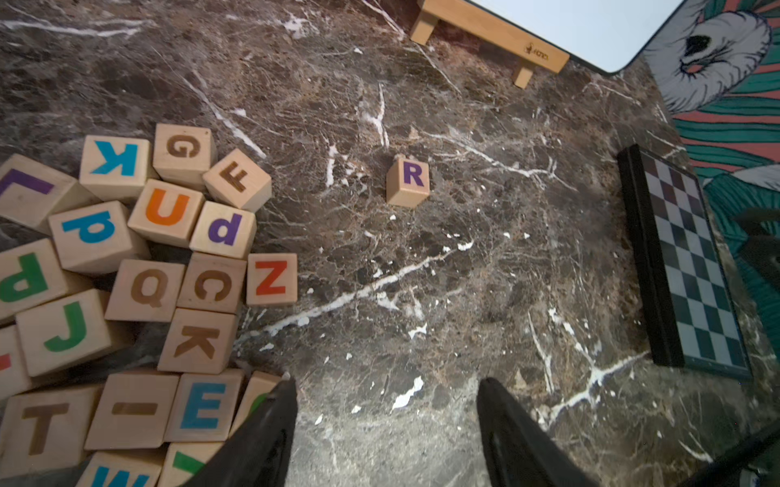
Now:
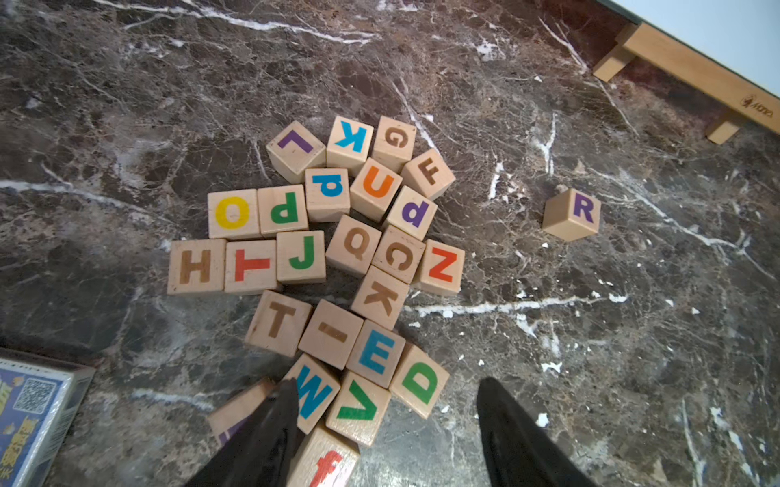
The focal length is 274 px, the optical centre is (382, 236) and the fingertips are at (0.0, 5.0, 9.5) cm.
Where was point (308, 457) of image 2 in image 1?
out of view
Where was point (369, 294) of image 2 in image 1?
[179, 343]
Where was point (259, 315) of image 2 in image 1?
[5, 435]
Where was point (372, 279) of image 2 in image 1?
[181, 324]
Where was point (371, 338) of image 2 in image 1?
[192, 393]
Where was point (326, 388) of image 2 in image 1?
[139, 479]
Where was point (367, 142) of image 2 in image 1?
[141, 161]
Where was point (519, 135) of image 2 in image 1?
[348, 113]
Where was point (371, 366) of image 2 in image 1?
[198, 425]
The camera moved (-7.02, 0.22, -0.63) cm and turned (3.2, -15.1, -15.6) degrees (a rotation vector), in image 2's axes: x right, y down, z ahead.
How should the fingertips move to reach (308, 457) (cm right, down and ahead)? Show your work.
Match in image 1: out of view, so can't triangulate
Estimated depth ≈ 14.8 cm
Right of the camera ≈ -4.0 cm
Down from the camera ≈ 11.2 cm
From the fingertips = (right, down, depth) − fingertips = (-4.0, 11.2, 14.8) − (0.0, 5.0, 9.5) = (-4.0, 6.2, 5.3) cm
Between the fingers? no
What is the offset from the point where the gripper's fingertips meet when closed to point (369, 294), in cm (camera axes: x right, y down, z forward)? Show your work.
Match in image 1: (179, 343)
Lens distortion: small
Without the rotation = (179, 343) rotated by (-3.2, 15.1, 15.6) degrees = (252, 301)
Disparity in x = 252 − 369 = -117 px
Pixels from centre = 252 − 382 = -130 px
Depth = (focal length × move right − pixels from centre × move ahead) / disparity = (274 × (-7.02) − (-130) × (-0.63)) / (-117) = (-1923.48 − 81.9) / (-117) = -2005.38 / (-117) = 17.1 cm
Right of the camera ≈ -0.9 cm
Down from the camera ≈ 3.4 cm
From the fingertips = (right, down, depth) − fingertips = (-0.9, 3.4, 17.1) − (0.0, 5.0, 9.5) = (-0.9, -1.6, 7.6) cm
Between the fingers? no
